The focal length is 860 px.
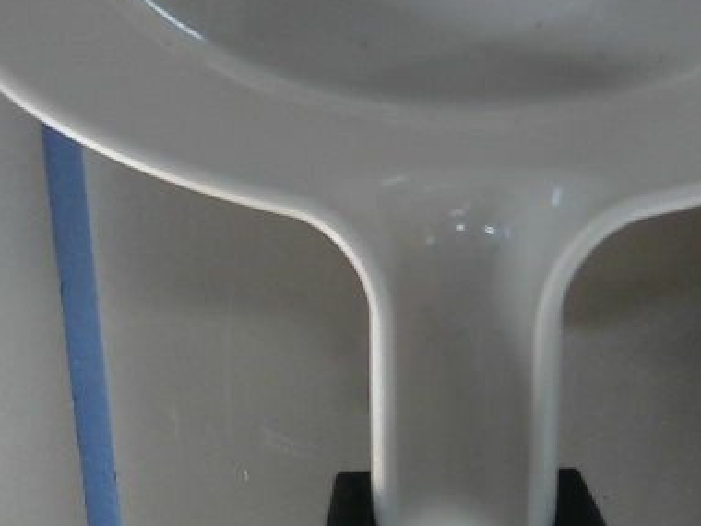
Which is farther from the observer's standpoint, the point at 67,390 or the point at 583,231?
the point at 67,390

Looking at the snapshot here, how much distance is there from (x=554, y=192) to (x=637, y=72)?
0.05 meters

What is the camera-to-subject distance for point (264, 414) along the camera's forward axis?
0.23 metres

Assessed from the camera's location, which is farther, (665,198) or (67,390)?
(67,390)

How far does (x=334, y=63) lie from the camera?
19.0 cm

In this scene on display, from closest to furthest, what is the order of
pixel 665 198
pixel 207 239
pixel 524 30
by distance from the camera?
pixel 665 198, pixel 524 30, pixel 207 239

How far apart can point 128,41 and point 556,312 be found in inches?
4.03

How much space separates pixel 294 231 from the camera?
21.3 cm

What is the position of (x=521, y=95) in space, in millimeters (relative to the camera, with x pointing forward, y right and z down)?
(184, 36, -36)

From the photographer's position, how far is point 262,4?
187 millimetres

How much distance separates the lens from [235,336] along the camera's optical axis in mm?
223

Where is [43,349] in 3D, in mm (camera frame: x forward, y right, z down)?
(234, -82, 23)

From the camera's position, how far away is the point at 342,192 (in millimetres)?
154

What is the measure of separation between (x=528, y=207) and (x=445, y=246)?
16 millimetres

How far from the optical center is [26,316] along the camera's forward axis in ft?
0.76

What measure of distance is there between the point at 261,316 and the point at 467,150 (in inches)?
3.06

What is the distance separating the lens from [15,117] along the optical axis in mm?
219

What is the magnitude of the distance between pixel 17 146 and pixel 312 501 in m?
0.12

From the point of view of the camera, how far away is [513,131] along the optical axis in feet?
0.58

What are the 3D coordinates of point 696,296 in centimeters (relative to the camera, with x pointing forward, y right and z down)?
(20.0, 8.2, 0.8)

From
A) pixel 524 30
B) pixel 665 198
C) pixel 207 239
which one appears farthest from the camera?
pixel 207 239

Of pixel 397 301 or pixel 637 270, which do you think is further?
pixel 637 270

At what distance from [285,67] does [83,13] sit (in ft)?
0.14
